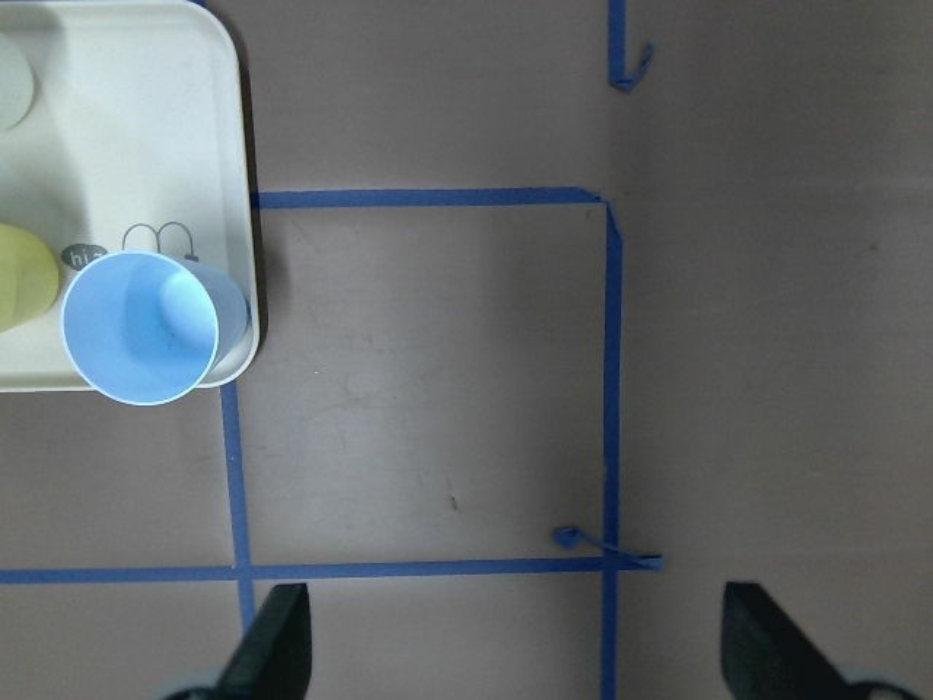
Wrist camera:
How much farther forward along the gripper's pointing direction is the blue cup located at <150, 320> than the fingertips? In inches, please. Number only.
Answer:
9.6
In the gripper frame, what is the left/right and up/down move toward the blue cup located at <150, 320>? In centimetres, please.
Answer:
left: 20.3, up: 4.9
